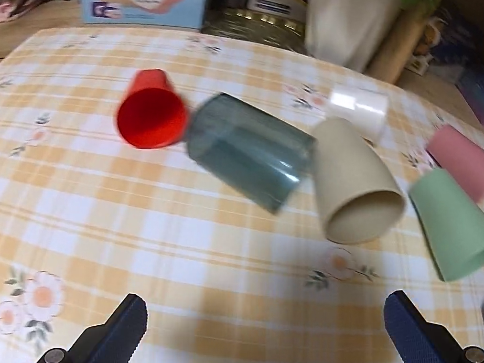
Fingers open to 3 cm. Is the grey-blue cup at pixel x=248, y=147 narrow enough for them?
=> No
The red cup at pixel x=152, y=117 is the destination. Which way should the green cup at pixel x=463, y=240 be pushed: left or right?
=> Left
Which horizontal direction does the grey-blue cup at pixel x=248, y=147 take toward the green cup at pixel x=463, y=240 in this image, right or left?
=> Right
Answer up or down. In the frame, which way is the green cup at pixel x=463, y=240 from the red cup at pixel x=152, y=117?
=> Down
in the frame, does the grey-blue cup at pixel x=248, y=147 sit left or right of the pink cup at pixel x=474, y=169?
=> Left
Which direction, right or left, gets the matt beige cup at pixel x=351, y=197 over to the red cup at pixel x=152, y=117?
=> Left
Which is it for the pink cup at pixel x=474, y=169 to reach the matt beige cup at pixel x=351, y=197: farther from the camera, or closer to it?
=> Closer
is the green cup at pixel x=463, y=240 down or up from the grey-blue cup at pixel x=248, y=147 in the frame
=> Down
